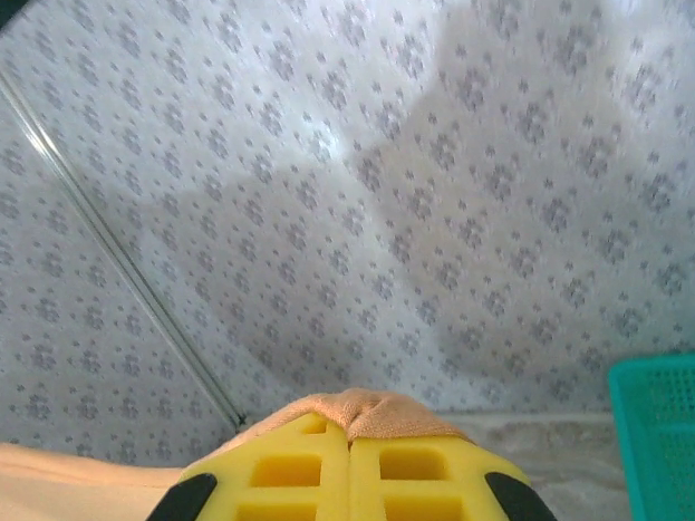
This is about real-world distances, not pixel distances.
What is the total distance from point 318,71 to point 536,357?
0.559 meters

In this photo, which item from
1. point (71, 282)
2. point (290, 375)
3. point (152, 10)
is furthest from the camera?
point (290, 375)

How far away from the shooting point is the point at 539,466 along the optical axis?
669mm

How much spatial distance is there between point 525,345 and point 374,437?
0.704 metres

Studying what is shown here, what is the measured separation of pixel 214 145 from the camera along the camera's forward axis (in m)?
0.720

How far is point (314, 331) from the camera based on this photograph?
0.870 meters

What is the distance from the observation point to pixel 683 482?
57.0 cm

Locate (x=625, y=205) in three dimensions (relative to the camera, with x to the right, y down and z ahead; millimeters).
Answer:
(352, -69, 549)

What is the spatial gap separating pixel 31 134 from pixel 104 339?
420 mm

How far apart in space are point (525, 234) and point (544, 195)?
0.063 m

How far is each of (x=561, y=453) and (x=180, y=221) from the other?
77.5cm

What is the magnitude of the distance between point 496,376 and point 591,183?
0.374 metres

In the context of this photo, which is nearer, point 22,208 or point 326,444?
point 326,444

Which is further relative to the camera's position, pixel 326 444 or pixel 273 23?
pixel 273 23

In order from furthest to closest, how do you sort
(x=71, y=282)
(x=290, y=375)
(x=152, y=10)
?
(x=290, y=375)
(x=71, y=282)
(x=152, y=10)

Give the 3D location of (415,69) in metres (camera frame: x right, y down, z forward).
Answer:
(0.087, -0.243, 0.552)

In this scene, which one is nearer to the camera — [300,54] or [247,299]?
[300,54]

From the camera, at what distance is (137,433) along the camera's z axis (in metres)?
0.904

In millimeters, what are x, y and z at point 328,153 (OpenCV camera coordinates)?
(-29, -161, 656)

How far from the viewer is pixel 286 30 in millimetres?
582

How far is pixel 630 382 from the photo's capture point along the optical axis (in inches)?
24.74

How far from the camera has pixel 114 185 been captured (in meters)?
0.850

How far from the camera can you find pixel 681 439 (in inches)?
24.28
